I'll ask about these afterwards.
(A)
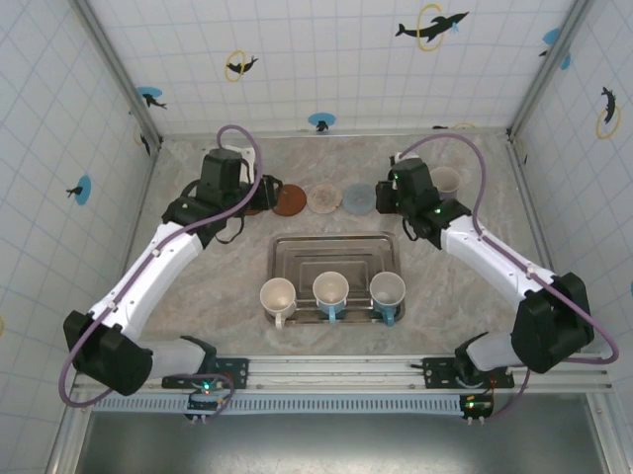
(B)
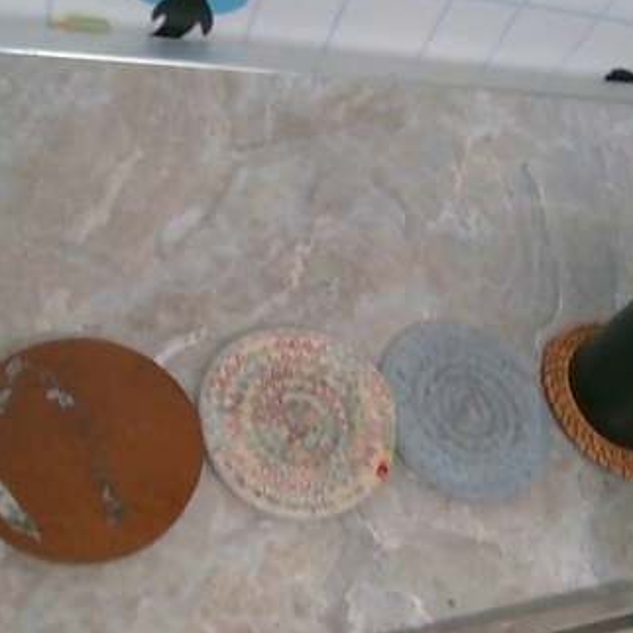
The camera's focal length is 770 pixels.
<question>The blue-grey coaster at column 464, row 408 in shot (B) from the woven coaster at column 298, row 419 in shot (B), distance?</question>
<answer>About 100mm</answer>
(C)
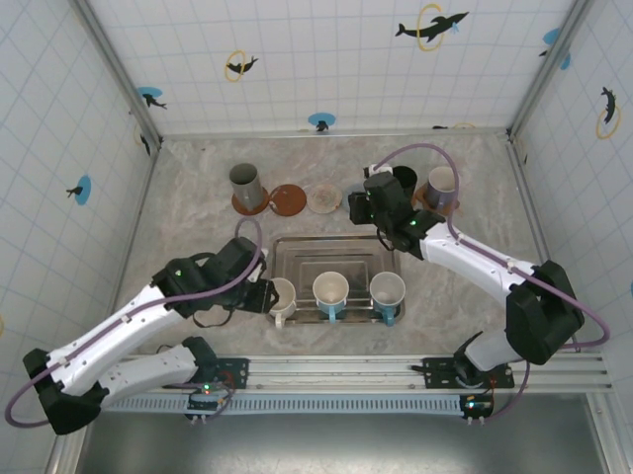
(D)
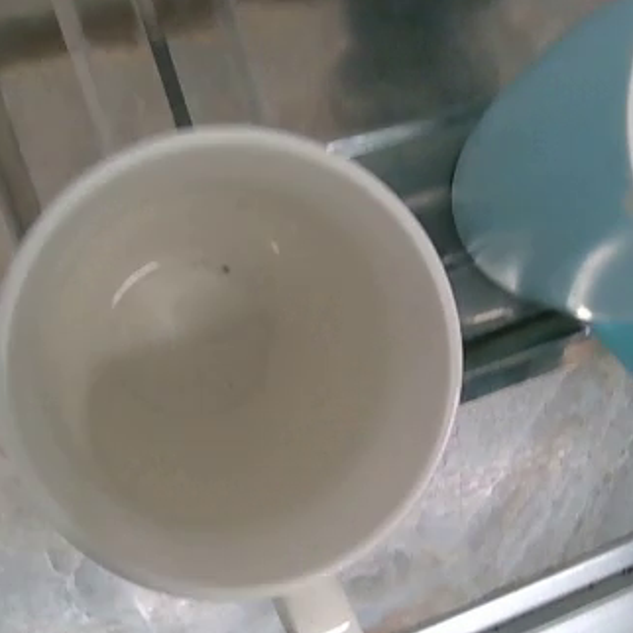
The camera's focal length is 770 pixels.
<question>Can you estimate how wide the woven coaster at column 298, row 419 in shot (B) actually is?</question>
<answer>About 101mm</answer>
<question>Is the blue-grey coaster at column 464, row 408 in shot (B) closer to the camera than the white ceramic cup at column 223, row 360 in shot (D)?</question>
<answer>No</answer>
